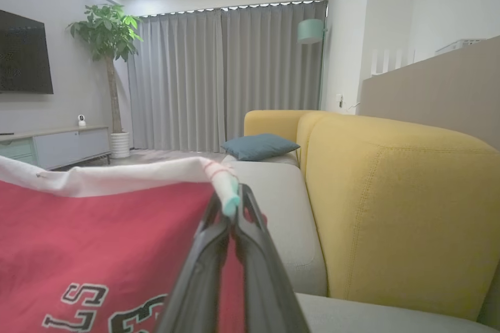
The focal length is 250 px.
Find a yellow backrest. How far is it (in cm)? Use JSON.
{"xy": [408, 182], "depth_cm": 46.5}
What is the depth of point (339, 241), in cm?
58.7
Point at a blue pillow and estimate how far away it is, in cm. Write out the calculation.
Location: (253, 148)
Opposite edges: (227, 152), (295, 142)
Apparent size = √((295 − 227)² + (152 − 142)²) = 69 px
Physical size ≈ 50.9 cm
Depth = focal length × physical size / apparent size = 250 × 50.9 / 69 = 184.4 cm
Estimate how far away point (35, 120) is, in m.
2.56
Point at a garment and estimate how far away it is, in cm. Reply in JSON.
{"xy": [47, 249], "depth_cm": 14.7}
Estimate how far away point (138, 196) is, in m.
0.16
